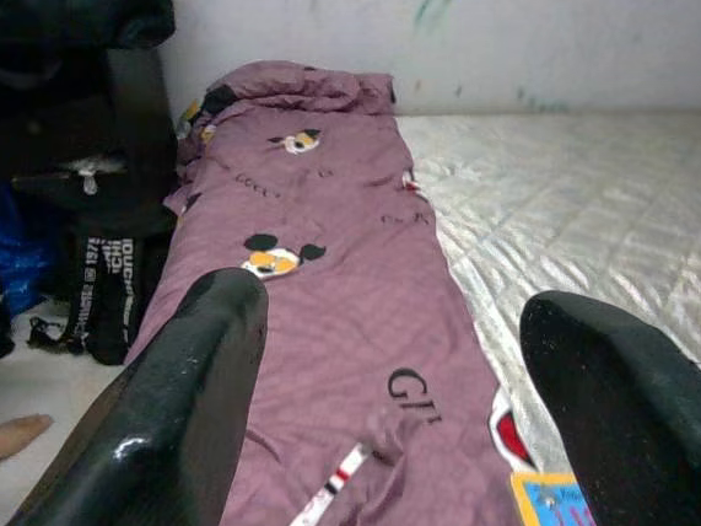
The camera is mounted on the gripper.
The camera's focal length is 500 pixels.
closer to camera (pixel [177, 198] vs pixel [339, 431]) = Pixel [339, 431].
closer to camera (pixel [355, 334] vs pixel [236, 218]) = Pixel [355, 334].
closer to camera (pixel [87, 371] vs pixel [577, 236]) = Pixel [577, 236].
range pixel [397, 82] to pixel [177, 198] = 0.675 m.
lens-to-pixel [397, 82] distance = 1.395 m.
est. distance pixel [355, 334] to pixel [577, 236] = 0.476 m.
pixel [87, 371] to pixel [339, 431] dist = 0.867 m.
